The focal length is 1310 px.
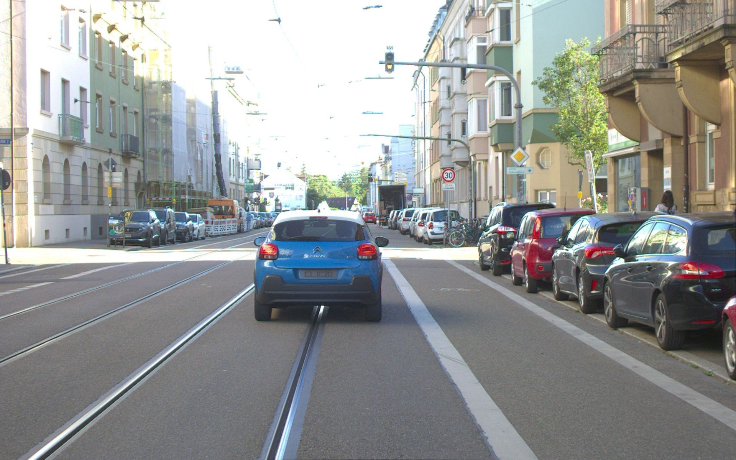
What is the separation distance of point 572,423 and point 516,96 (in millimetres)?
49672

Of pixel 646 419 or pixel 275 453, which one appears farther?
pixel 646 419

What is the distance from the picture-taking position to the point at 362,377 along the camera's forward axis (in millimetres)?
11836

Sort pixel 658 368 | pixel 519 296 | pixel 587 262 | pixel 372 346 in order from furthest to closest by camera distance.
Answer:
pixel 519 296
pixel 587 262
pixel 372 346
pixel 658 368

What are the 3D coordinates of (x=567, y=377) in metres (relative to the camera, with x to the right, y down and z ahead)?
(1.88, 1.41, 12.24)

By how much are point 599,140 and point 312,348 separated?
35296 millimetres

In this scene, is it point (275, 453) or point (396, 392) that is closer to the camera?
point (275, 453)

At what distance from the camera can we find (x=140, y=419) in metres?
9.39

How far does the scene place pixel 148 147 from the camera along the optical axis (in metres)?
75.0

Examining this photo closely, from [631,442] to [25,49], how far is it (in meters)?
46.3

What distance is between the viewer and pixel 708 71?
24757mm

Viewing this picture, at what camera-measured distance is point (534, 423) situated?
31.4ft

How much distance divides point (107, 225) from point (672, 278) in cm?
5357

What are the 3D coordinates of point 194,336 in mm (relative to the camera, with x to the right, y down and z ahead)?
(-2010, 1295, 15396)

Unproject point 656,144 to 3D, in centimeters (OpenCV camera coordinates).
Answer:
(676, -187, 3057)

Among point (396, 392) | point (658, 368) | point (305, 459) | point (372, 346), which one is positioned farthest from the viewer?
point (372, 346)

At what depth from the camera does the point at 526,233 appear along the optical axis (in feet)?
85.3

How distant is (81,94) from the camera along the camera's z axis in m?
59.9

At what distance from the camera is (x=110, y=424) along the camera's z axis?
919 centimetres

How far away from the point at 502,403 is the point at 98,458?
144 inches

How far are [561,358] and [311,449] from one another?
589 centimetres

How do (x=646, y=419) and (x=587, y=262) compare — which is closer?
(x=646, y=419)

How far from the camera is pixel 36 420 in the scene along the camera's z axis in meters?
9.43
